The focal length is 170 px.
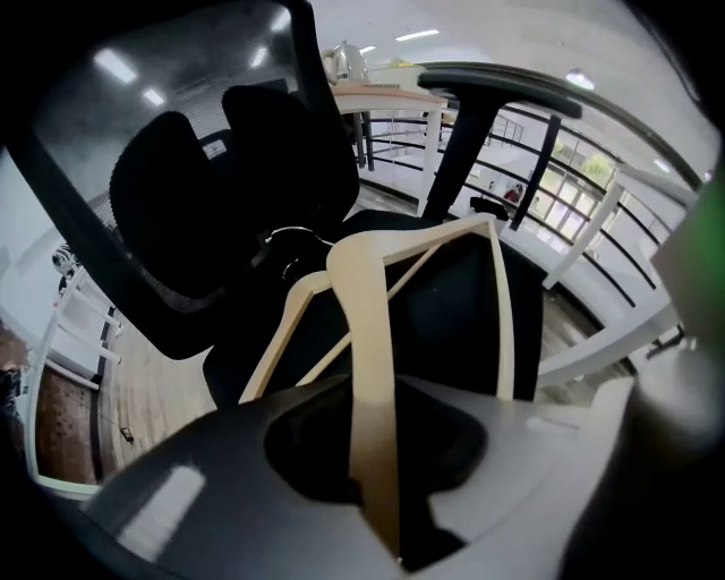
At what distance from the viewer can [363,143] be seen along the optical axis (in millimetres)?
1374

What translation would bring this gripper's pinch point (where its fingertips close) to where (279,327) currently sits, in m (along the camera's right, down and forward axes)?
(-0.127, -0.001, 0.100)

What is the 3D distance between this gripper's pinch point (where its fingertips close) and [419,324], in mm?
105

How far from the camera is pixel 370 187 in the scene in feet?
4.794

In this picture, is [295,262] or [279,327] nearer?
[279,327]

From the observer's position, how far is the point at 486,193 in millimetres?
869

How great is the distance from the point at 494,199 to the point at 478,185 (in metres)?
0.152

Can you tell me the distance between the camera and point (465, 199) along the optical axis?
102.2 cm

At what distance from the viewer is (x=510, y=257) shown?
0.805 feet

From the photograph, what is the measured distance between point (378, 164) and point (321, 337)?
1.811 metres

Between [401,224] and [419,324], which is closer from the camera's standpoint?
[419,324]

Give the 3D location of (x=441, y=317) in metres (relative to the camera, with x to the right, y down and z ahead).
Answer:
(0.091, 0.036, 0.200)

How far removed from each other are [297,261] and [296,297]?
4.01 inches

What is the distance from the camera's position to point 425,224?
1.046 feet

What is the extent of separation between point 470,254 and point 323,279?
9.44 inches

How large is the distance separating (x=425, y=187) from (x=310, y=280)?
1.045 metres

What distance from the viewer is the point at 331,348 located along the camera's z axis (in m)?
0.195

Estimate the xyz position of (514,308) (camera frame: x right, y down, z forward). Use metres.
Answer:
(0.210, 0.028, 0.199)

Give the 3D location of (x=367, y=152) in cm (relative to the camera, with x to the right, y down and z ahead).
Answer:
(-0.6, -133.4, 139.1)

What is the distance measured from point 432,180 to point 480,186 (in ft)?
1.119

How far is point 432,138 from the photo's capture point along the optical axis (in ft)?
2.330

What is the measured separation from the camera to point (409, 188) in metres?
1.235

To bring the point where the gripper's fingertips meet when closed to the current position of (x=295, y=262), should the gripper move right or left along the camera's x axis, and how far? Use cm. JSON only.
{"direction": "left", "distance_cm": 15.0}
